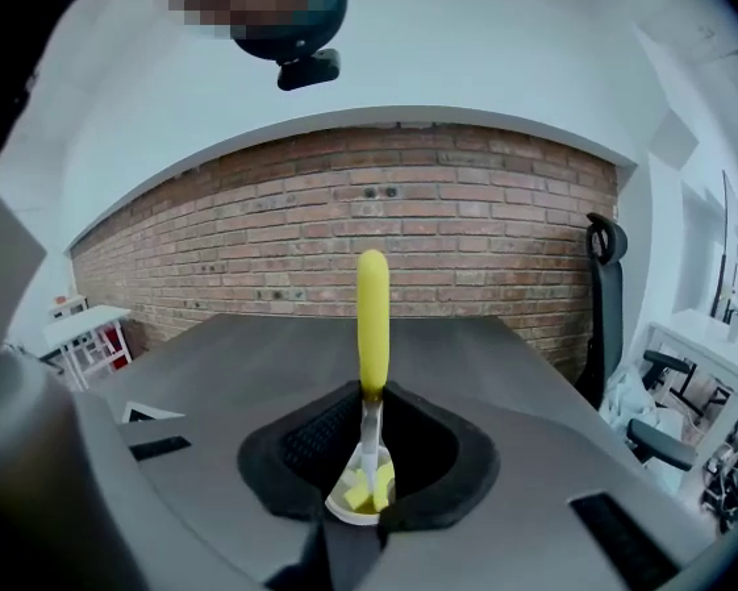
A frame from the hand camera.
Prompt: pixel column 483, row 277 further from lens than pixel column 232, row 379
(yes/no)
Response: Yes

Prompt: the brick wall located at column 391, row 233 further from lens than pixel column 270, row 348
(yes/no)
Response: Yes

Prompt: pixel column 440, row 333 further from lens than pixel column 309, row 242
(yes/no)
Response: No

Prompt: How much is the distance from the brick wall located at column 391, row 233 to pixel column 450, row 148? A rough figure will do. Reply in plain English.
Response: Going straight from the brick wall located at column 391, row 233 to pixel column 450, row 148 covers 36 centimetres.

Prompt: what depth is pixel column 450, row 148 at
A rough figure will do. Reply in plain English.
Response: The camera depth at pixel column 450, row 148 is 54 centimetres.

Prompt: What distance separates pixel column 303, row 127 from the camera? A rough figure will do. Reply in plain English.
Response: The camera is separated from pixel column 303, row 127 by 49 centimetres.

